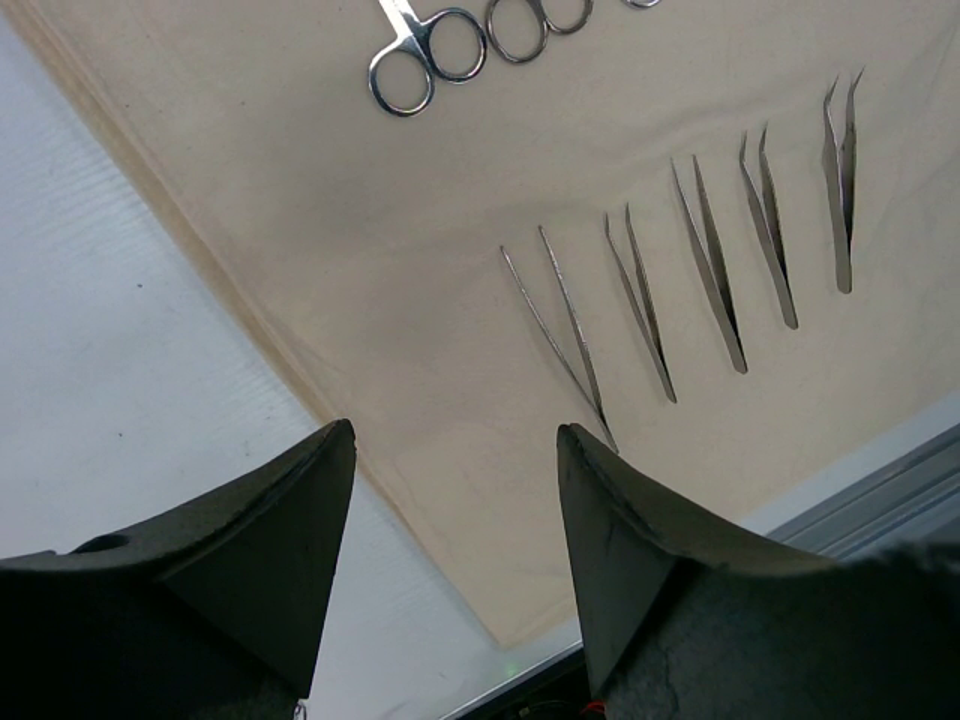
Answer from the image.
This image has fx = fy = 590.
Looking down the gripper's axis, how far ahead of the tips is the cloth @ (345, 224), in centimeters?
13.3 centimeters or so.

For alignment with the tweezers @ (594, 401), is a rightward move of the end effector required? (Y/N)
Y

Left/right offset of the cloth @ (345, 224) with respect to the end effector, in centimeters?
Maybe 5.5 centimeters to the left.

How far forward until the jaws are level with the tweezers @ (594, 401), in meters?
0.113 meters.

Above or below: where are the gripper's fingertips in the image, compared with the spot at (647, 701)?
In the image, the gripper's fingertips are above the spot at (647, 701).

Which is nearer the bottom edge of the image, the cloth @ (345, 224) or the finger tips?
The finger tips are nearer the bottom of the image than the cloth @ (345, 224).

